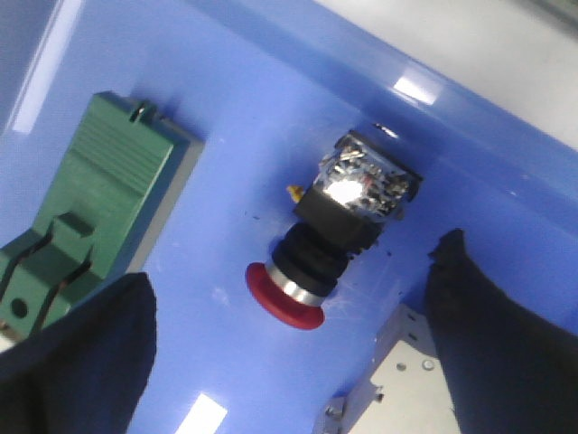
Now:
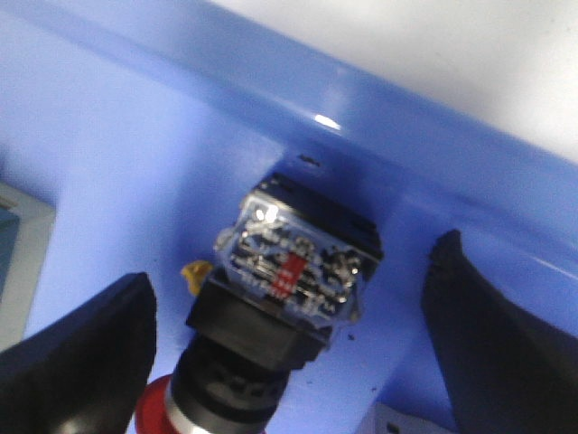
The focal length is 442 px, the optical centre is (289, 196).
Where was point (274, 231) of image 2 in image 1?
[357, 159]
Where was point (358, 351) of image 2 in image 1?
[394, 264]
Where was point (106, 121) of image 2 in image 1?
[248, 89]
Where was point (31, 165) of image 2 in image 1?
[192, 113]
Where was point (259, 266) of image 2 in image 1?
[345, 180]
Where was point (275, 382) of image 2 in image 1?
[340, 261]
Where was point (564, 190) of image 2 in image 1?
[538, 149]
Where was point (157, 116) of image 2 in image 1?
[283, 88]
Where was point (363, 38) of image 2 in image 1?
[425, 53]
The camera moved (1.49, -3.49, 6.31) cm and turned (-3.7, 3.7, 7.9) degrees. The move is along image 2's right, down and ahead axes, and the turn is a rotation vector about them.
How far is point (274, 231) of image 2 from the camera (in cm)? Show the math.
Match in image 1: (357, 159)
Lens distortion: small
Without the rotation = (357, 159) rotated by (3.7, -3.7, -7.9) degrees = (321, 123)
Parallax in y = 123 - 231 = -108 px
Pixels from centre = 123 - 196 = -73 px
Depth = (focal length · move down - pixels from centre · move ahead) / parallax = (442 · (-3.49) - (-73) · 6.31) / (-108) = (-1542.58 - (-460.63)) / (-108) = -1081.95 / (-108) = 10.0 cm
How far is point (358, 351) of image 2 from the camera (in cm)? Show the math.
Match in image 1: (394, 264)
Lens distortion: small
Without the rotation = (394, 264) rotated by (3.7, -3.7, -7.9) degrees = (370, 222)
Parallax in y = 222 - 351 = -129 px
Pixels from centre = 222 - 196 = 26 px
Depth = (focal length · move down - pixels from centre · move ahead) / parallax = (442 · (-3.49) - 26 · 6.31) / (-129) = (-1542.58 - 164.06) / (-129) = -1706.64 / (-129) = 13.2 cm
